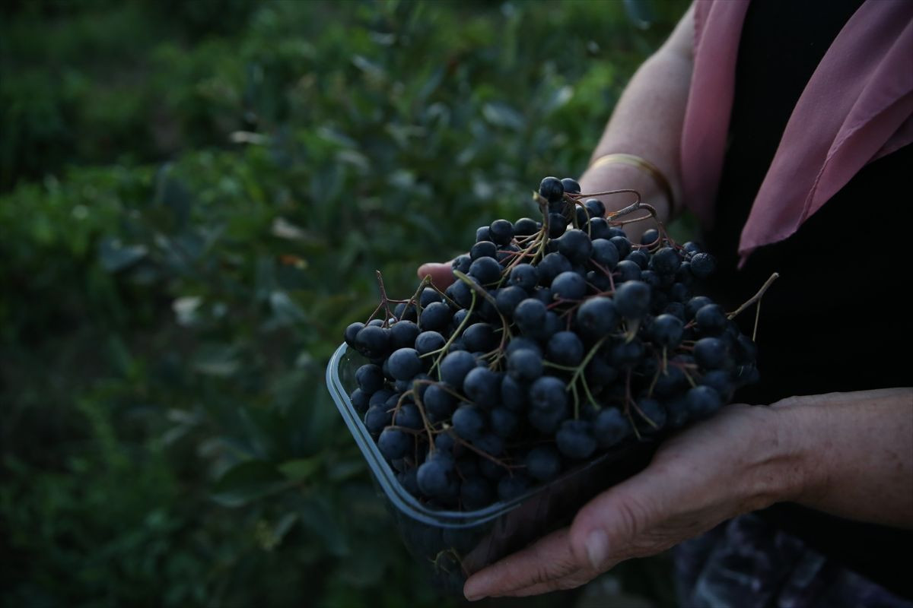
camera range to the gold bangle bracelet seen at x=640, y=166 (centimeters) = 68.5
